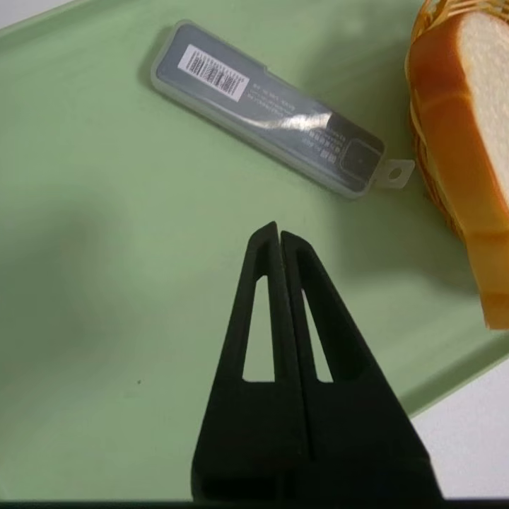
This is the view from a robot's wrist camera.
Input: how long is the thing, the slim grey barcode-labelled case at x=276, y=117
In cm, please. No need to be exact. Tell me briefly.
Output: 14cm end to end.
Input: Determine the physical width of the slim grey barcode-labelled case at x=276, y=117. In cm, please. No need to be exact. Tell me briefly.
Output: Looks like 4cm.
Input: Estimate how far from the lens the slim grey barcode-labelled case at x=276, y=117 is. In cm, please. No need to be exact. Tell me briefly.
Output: I'd estimate 23cm.
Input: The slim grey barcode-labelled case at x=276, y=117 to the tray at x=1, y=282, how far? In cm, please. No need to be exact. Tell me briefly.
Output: About 16cm.
